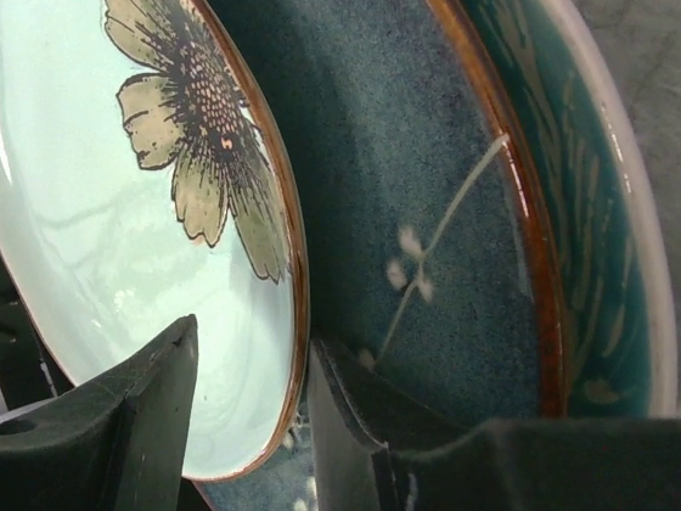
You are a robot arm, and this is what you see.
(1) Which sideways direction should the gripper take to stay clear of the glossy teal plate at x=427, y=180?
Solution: left
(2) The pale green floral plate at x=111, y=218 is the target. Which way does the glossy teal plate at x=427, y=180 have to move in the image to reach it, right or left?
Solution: left
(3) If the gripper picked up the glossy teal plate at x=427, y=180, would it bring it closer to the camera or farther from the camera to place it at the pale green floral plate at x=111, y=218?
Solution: farther
